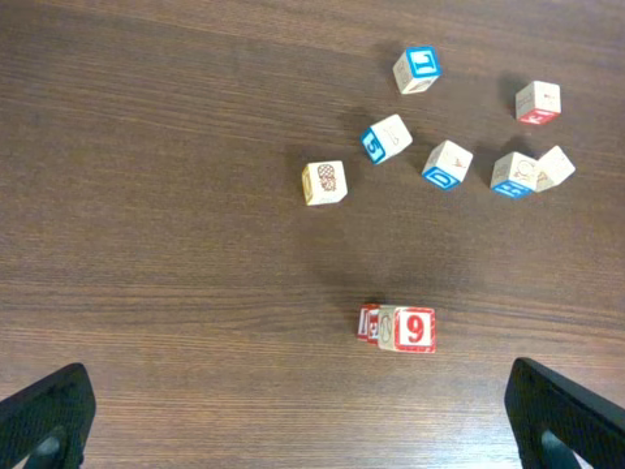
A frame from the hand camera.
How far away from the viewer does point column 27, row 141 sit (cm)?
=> 34.4
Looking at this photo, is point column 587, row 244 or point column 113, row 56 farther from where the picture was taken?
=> point column 587, row 244
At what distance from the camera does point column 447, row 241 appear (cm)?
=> 41.0
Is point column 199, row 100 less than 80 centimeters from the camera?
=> yes
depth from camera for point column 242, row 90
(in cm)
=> 39.4
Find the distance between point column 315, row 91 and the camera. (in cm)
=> 41.1
